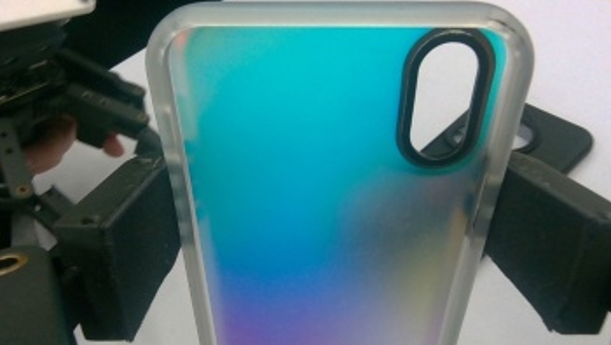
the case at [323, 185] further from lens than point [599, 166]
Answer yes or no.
No.
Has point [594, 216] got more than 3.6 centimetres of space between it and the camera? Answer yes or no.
Yes.
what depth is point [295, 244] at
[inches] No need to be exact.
3 inches from the camera.
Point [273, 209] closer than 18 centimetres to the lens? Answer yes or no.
Yes.
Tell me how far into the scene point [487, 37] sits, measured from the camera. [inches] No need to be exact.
I'd say 3 inches.
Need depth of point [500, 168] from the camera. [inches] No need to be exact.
It's about 3 inches away.
